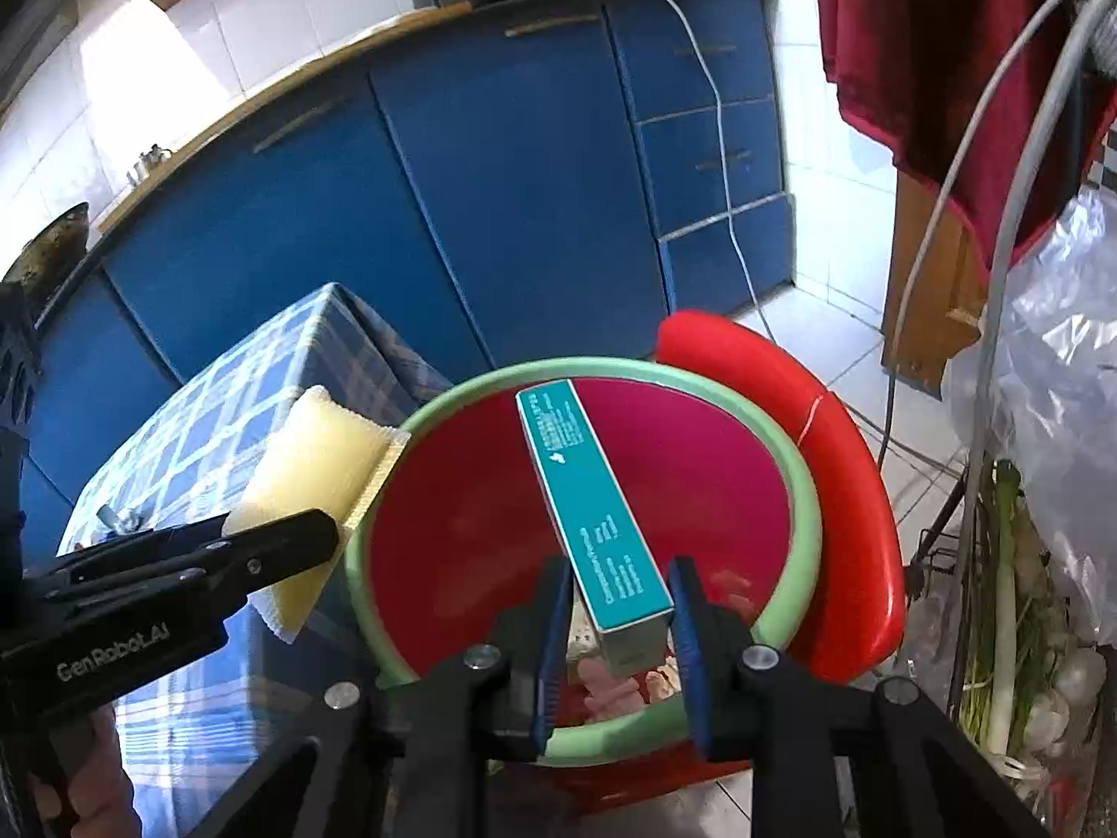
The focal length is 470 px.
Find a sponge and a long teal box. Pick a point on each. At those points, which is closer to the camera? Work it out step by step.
Sponge: pixel (330, 459), depth ~ 15.0 cm
Long teal box: pixel (621, 583), depth ~ 10.9 cm
Compare the depths: 10.9 < 15.0
Closer to the camera: long teal box
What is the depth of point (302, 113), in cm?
38.9
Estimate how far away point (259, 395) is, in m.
0.268
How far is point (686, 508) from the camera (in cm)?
35.2
